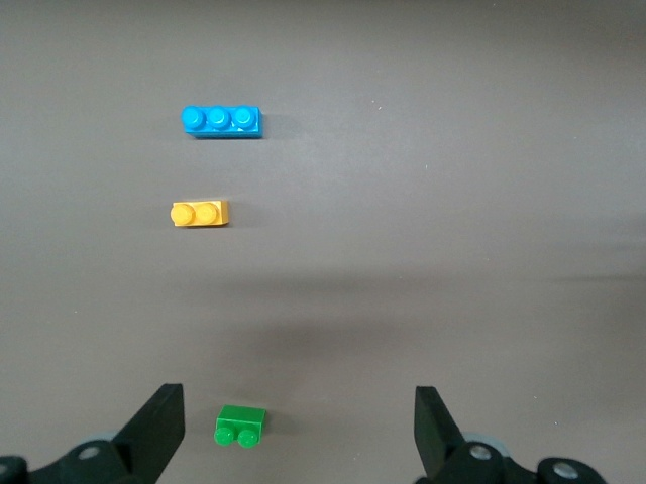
**Question:** Determine the distance from point column 381, row 44 to point column 443, row 101. Use cm.
**Answer:** 11.3 cm.

**Question:** How far do you reckon point column 329, row 311 is from point column 141, row 457 (cm)?
**Answer:** 44.6 cm.

**Question:** Relative to the camera, is point column 141, row 457 farther off than point column 582, row 81? Return a boolean.
**Answer:** False

**Question:** Looking at this photo, what's the depth of point column 329, row 311 (cm)?
**Answer:** 55.9 cm.

**Question:** What is the distance between the camera and point column 443, row 101 (cm)?
**Answer:** 53.1 cm.

**Question:** Please give distance of point column 316, row 307 from point column 261, row 20. Use cm.
**Answer:** 39.6 cm.

